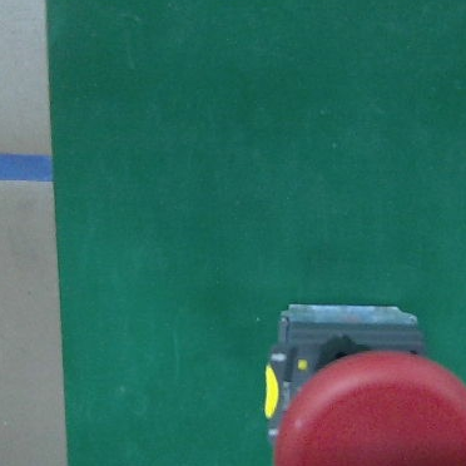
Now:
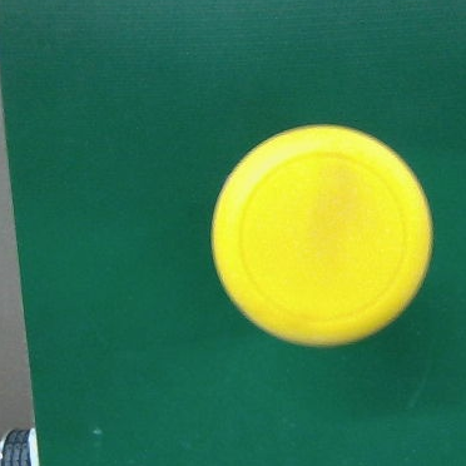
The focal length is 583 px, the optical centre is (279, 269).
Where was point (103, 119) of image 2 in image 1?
[159, 300]
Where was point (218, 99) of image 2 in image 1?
[274, 284]
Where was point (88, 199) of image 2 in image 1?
[140, 377]
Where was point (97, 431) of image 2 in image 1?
out of view
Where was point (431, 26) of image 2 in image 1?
out of view
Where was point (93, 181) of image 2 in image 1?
[146, 359]
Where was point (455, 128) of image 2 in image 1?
out of view
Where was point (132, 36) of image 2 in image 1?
[192, 222]
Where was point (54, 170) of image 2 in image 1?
[108, 348]
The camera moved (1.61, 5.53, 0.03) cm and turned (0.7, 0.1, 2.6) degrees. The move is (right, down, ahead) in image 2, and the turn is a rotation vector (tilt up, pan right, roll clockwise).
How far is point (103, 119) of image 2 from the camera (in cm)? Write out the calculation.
In image 1: (159, 300)
Lens distortion: small
With the camera's turn undone = (159, 300) rotated by (-0.7, -0.1, -2.6) degrees = (160, 313)
Disparity in y = 313 - 119 = 194 px
Pixels from centre = 313 - 269 = 44 px
Depth = (focal length × move down - pixels from centre × move ahead) / disparity = (583 × 5.53 - 44 × 0.03) / 194 = (3223.99 - 1.32) / 194 = 3222.67 / 194 = 16.6 cm
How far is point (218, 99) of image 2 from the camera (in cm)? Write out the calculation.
In image 1: (274, 284)
Lens distortion: small
With the camera's turn undone = (274, 284) rotated by (-0.7, -0.1, -2.6) degrees = (274, 291)
Disparity in y = 291 - 99 = 192 px
Pixels from centre = 291 - 269 = 22 px
Depth = (focal length × move down - pixels from centre × move ahead) / disparity = (583 × 5.53 - 22 × 0.03) / 192 = (3223.99 - 0.66) / 192 = 3223.33 / 192 = 16.8 cm
